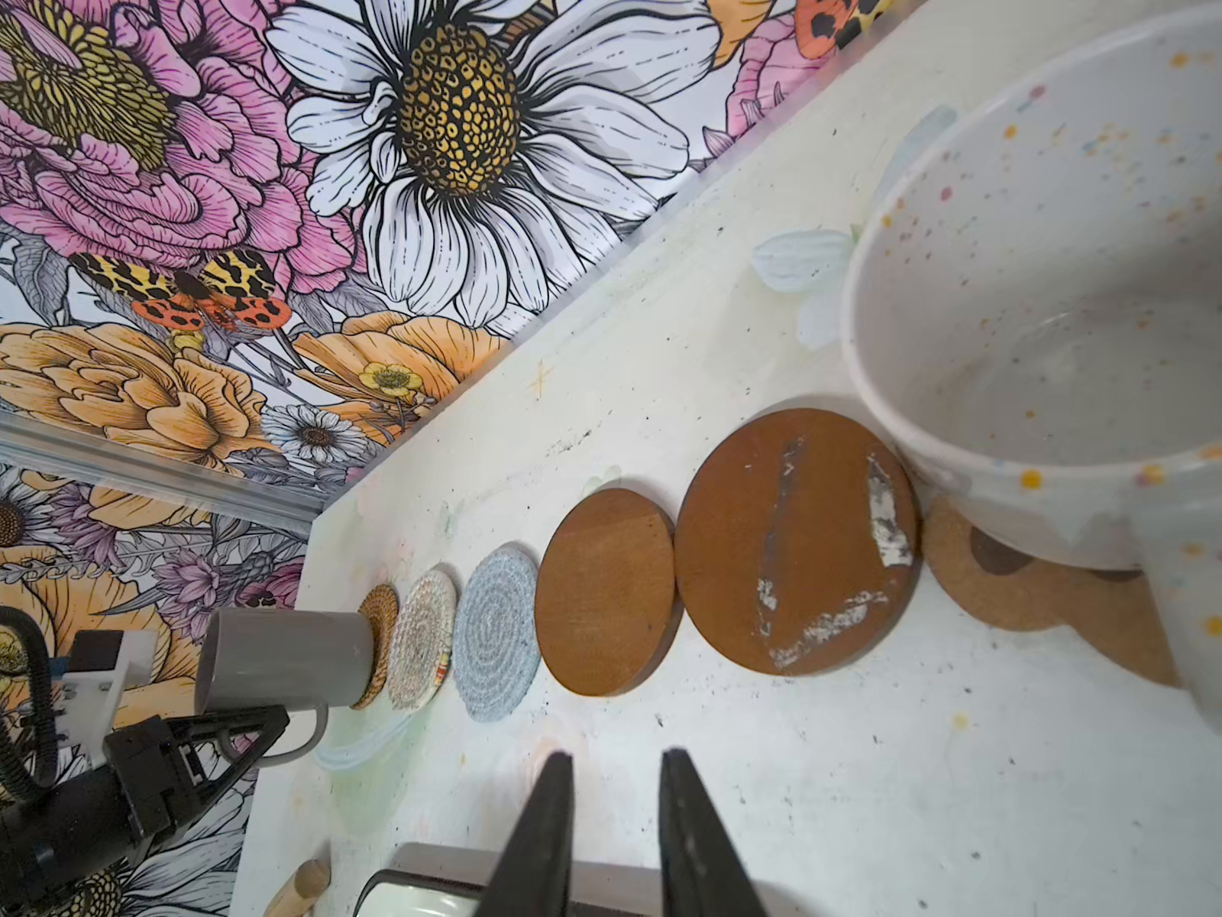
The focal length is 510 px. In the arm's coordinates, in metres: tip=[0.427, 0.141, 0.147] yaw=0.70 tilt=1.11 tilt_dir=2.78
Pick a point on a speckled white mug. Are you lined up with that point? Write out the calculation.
Speckled white mug: at (1104, 303)
Spot straight below the gripper: (876, 758)
Gap right in the image ≈ 0.100 m
Gap up in the image ≈ 0.122 m
Image right, in the arm's axes = (cos(yaw), sin(yaw)) = (cos(0.70), sin(0.70)) = (0.765, 0.644)
Image up, in the arm's axes = (-sin(yaw), cos(yaw)) = (-0.644, 0.765)
Move = gap right * image right + gap up * image up = 0.100 * (0.765, 0.644) + 0.122 * (-0.644, 0.765) = (-0.002, 0.158) m
Goal = tip + move = (0.427, 0.141) + (-0.002, 0.158) = (0.425, 0.299) m
Distance to move = sqrt((-0.002)^2 + 0.158^2) = 0.158 m
Lined up (within 0.02 m)? 0.158 >= 0.02, so no
